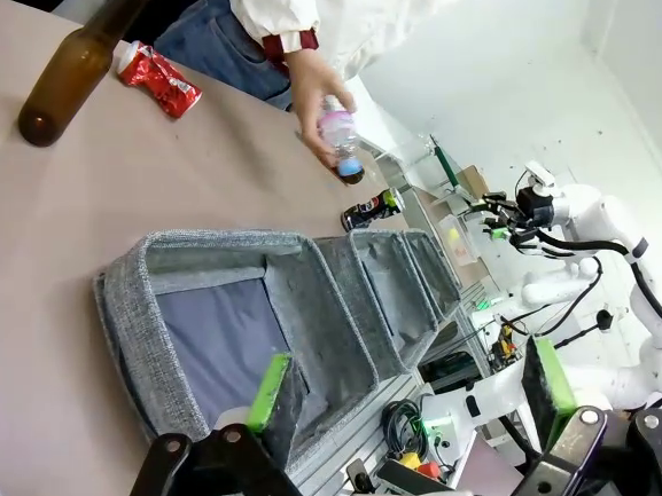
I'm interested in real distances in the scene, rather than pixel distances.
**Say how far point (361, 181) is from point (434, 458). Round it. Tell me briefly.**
About 75 cm.

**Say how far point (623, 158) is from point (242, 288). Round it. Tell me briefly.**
About 353 cm.

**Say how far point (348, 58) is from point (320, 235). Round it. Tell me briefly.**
About 39 cm.

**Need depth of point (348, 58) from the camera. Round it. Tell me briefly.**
82 cm or so.

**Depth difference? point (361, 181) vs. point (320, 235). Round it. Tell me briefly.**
35 cm more distance.

